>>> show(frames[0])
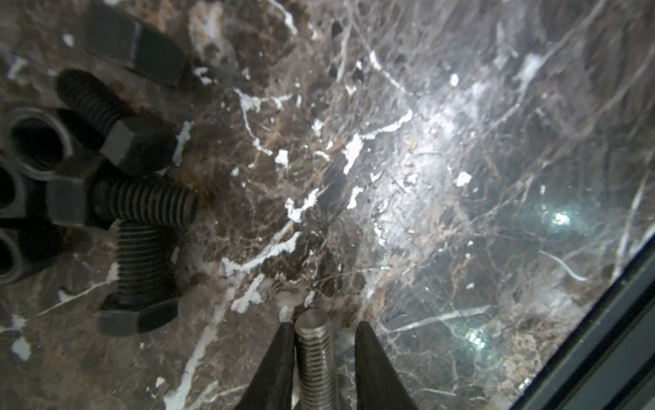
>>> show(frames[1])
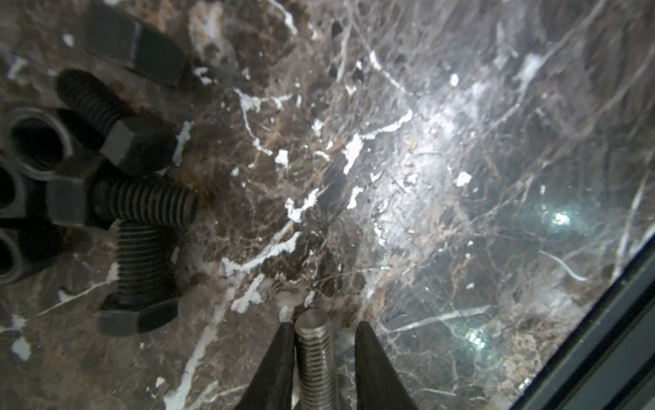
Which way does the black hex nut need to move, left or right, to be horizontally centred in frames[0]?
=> right
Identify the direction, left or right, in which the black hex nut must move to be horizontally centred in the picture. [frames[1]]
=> right
